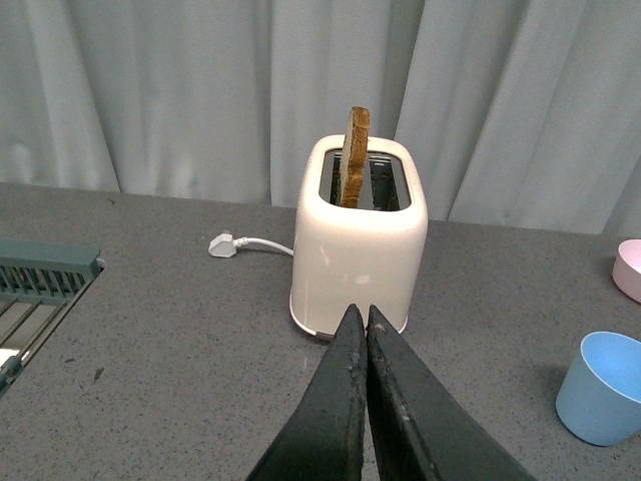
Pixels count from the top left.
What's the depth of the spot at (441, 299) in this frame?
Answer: 0.519 m, roughly.
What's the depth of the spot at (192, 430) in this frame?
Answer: 0.351 m, roughly.
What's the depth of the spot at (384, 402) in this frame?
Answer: 0.076 m, roughly.
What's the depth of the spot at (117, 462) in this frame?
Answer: 0.326 m, roughly.
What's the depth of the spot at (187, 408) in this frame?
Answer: 0.369 m, roughly.
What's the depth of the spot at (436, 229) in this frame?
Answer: 0.662 m, roughly.
